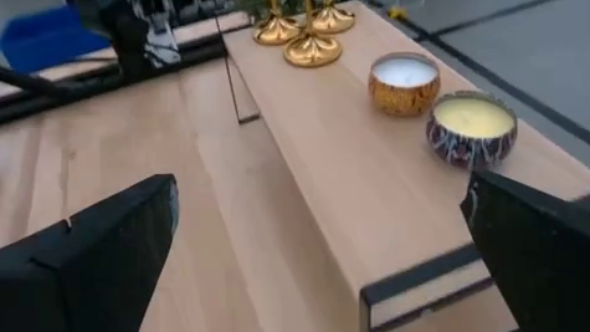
**Question:** Does the short round candle at [404, 73] surpass 2.4 centimeters in width?
**Answer:** Yes.

**Question:** Depth of the short round candle at [404, 73] from the viewer (centimeters)?
**Answer:** Maybe 35.0 centimeters.

